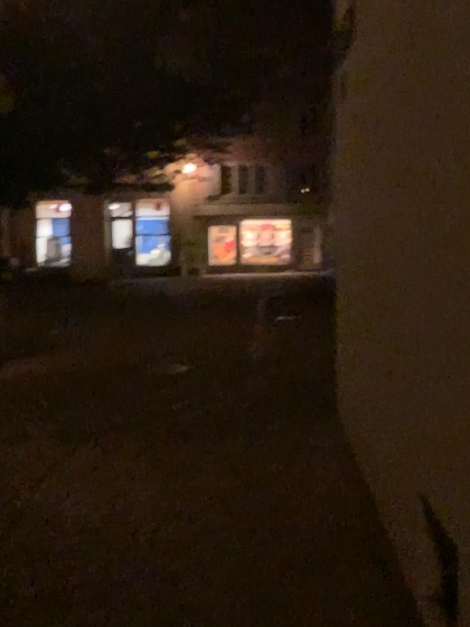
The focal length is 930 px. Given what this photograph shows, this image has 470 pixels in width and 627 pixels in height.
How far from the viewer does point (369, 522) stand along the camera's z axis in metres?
4.24

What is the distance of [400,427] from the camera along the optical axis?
3.18 m

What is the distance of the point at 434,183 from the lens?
2.58 metres

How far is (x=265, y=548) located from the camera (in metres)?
4.24

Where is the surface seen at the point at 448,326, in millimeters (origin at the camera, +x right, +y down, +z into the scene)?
(558, 34, 2473)

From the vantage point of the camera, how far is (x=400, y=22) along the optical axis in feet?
9.90

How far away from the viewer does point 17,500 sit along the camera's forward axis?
16.3 ft

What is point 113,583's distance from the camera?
3.90m

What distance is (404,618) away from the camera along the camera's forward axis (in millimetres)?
3349

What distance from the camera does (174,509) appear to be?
4.81m

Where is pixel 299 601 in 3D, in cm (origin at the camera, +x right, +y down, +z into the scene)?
(25, 112, 368)
